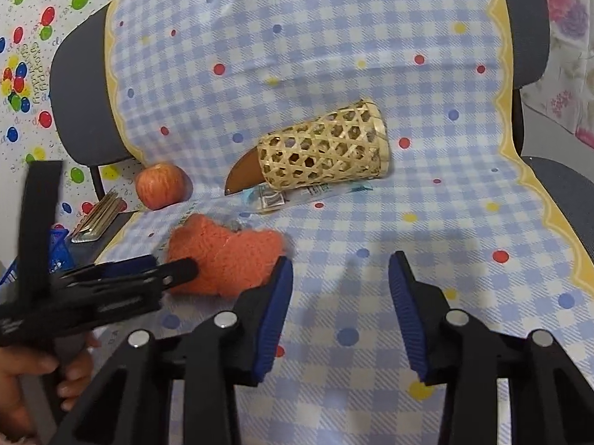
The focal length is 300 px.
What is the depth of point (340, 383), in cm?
15.8
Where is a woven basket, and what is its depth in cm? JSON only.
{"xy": [343, 144], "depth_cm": 30.2}
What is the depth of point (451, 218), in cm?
27.7
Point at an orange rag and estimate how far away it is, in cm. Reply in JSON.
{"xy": [234, 261], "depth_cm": 22.7}
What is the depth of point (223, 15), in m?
0.298
